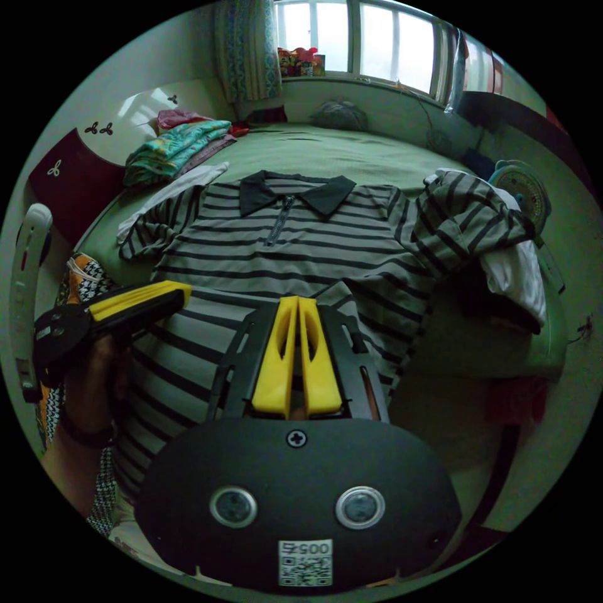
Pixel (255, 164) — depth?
Pixel (255, 164) lies at roughly 49.6 cm from the camera.
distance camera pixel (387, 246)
Along the camera's viewing axis, pixel (387, 246) is 30.7 cm out.
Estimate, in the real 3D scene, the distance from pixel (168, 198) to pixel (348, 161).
The 3D distance between pixel (168, 198) and pixel (348, 161) comes to 60.3 cm.
